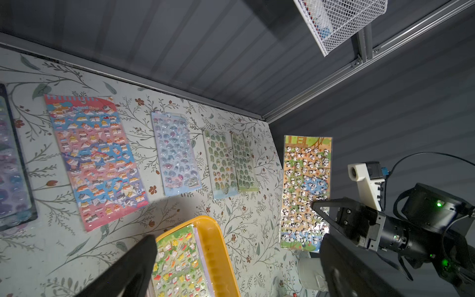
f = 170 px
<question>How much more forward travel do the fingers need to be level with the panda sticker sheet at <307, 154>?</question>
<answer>23.6 cm</answer>
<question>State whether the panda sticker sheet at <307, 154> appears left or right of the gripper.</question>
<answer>right</answer>
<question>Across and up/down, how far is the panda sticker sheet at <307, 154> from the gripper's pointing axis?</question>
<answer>right by 14.4 cm, then down by 7.5 cm</answer>
